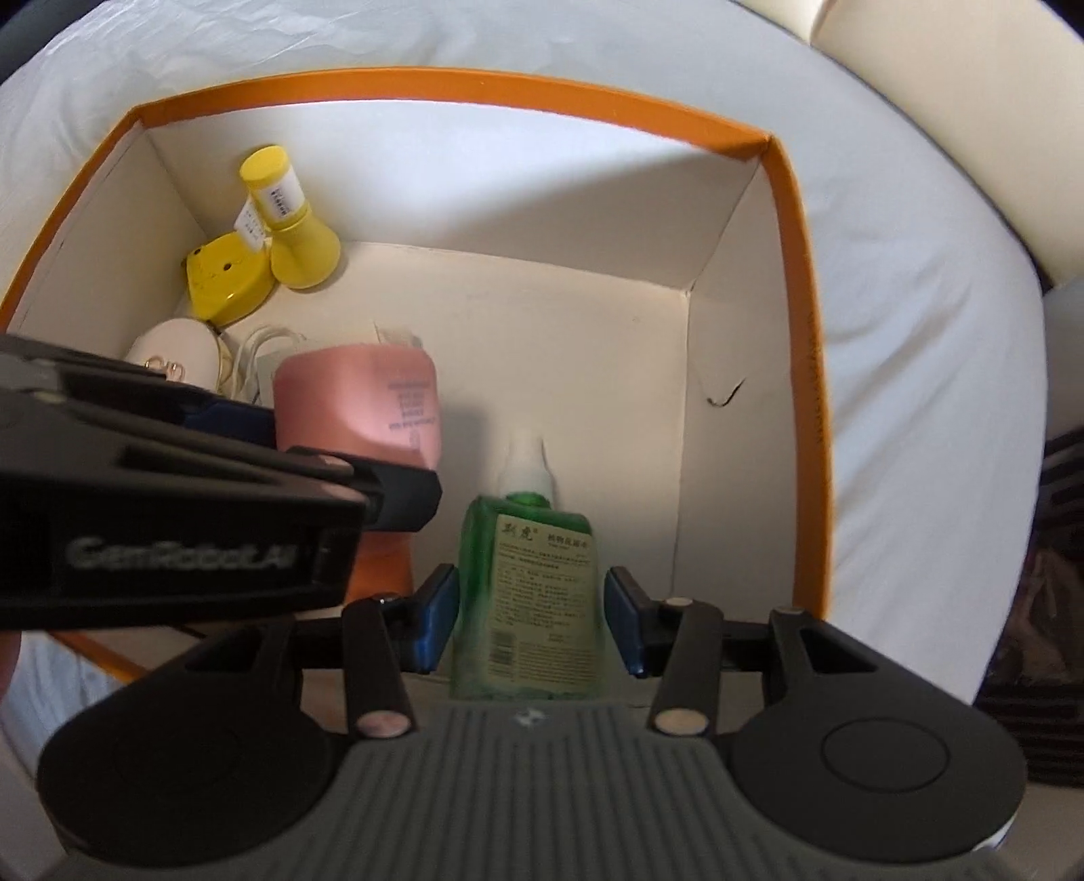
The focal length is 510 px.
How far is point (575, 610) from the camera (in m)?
0.128
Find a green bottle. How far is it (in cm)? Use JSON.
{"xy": [528, 628], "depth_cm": 12.2}
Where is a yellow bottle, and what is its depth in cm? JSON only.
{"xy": [306, 249], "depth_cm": 21.1}
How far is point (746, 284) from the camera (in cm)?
18.0
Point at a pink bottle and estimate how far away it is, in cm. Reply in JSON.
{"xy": [363, 399], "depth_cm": 13.0}
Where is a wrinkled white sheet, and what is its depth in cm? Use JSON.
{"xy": [931, 307], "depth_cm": 29.0}
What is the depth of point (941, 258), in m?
0.312
